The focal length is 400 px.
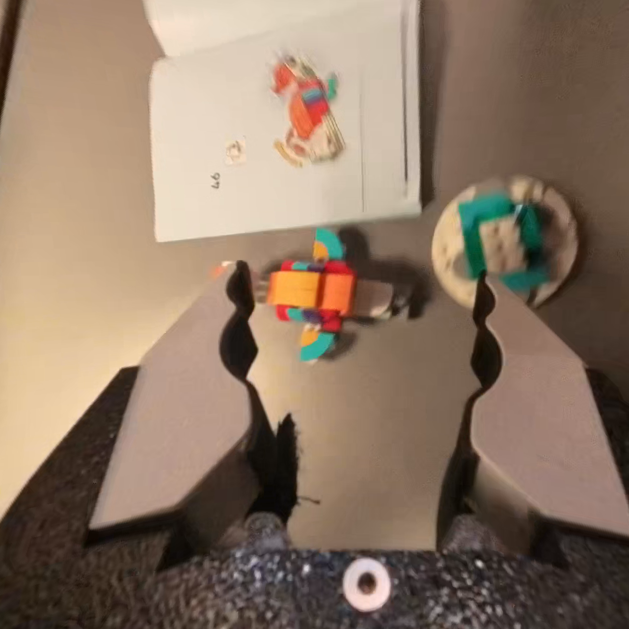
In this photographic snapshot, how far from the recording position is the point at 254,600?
0.164 feet

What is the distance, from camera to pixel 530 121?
0.180m

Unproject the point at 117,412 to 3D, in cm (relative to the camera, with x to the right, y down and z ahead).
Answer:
(-3.8, 1.9, 8.3)

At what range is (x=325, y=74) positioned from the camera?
0.220 meters

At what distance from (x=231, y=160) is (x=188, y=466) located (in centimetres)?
21.4

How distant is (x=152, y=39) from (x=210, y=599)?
1.143 feet

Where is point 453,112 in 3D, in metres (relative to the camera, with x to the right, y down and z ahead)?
(0.073, -0.105, 0.197)

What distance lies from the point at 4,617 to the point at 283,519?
0.176 metres

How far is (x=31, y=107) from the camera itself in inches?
13.36

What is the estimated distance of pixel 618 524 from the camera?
5.5 cm

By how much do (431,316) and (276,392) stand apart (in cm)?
9.5

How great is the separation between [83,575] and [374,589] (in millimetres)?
40

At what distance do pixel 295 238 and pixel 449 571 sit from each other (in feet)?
0.645

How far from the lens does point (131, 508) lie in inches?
2.60

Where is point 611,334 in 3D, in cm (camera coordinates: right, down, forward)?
(12.9, 0.9, 15.7)

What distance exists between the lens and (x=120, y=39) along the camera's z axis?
30.7cm

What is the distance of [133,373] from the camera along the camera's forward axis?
0.094 meters

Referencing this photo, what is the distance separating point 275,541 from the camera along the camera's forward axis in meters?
0.061
